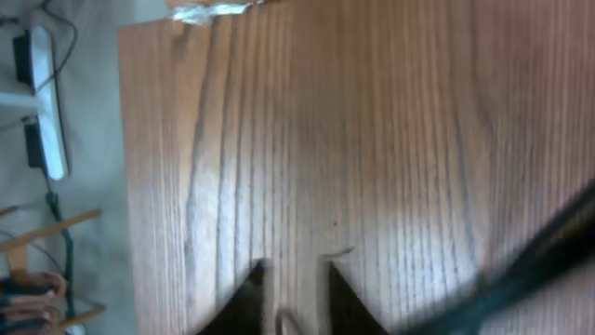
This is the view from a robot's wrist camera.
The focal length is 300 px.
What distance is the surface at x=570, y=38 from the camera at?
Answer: I'd estimate 16.8 cm.
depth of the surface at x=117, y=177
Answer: 113.3 cm.
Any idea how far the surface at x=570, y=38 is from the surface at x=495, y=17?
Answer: 4.1 cm
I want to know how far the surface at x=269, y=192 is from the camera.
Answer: 21.7 cm, roughly.
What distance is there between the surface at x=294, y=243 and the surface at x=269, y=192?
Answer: approx 4.0 cm
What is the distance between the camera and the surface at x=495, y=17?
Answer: It's 17.5 cm away.
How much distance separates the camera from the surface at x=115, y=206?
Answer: Maybe 114.2 cm.
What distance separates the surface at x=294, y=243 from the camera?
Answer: The depth is 21.5 cm.
